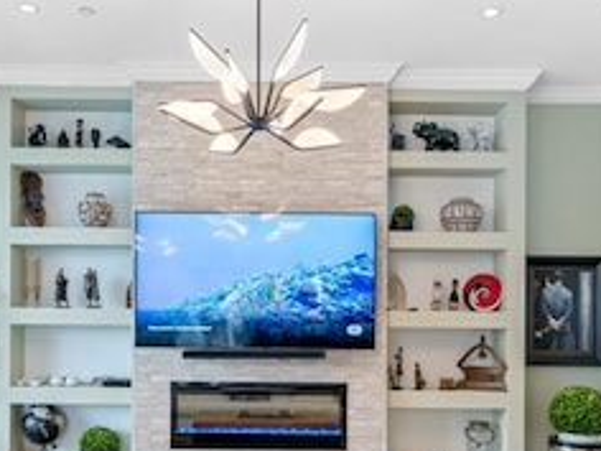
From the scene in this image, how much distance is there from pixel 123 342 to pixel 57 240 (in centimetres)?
85

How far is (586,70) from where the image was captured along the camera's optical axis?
5291mm

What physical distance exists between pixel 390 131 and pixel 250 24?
153 centimetres

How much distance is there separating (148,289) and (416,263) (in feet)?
6.19

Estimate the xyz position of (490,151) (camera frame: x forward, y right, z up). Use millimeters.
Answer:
(5516, 1293, 475)

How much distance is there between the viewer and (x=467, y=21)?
4.48 m

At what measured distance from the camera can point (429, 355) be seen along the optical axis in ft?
17.7

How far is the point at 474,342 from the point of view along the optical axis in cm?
539

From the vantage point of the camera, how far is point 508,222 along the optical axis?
209 inches

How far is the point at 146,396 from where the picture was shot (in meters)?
4.83

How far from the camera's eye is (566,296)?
5449 mm

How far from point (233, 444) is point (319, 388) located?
0.68 m

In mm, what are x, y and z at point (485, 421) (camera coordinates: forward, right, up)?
(5256, 1273, -1374)

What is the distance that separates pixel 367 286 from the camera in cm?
494

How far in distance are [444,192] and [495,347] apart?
115 cm

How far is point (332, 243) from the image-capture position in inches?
195

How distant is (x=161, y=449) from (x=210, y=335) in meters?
0.81

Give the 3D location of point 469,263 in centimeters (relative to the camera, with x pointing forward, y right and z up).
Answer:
(549, 118, -30)
